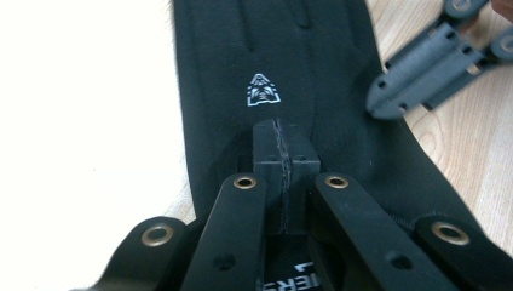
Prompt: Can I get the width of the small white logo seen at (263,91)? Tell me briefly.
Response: About 13 millimetres across.

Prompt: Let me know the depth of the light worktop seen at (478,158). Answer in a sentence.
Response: The camera is 144 millimetres from the light worktop seen at (478,158).

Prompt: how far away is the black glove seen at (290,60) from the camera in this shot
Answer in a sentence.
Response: Its depth is about 129 millimetres.

